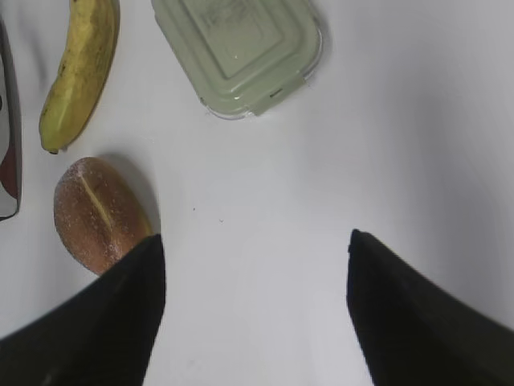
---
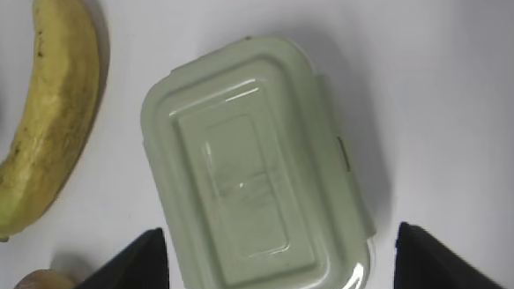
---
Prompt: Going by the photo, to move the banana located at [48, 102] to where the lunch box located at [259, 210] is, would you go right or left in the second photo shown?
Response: right

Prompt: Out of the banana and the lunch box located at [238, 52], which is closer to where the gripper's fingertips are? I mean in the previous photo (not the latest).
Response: lunch box

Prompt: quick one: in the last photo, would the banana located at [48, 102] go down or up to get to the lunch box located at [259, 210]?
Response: down

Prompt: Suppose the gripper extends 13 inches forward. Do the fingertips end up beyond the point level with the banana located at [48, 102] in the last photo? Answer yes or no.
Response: yes

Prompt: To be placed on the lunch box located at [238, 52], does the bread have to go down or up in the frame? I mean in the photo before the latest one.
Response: up

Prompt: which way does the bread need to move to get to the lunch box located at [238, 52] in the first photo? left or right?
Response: right

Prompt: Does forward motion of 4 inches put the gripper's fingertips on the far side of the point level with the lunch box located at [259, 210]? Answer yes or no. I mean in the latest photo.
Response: yes

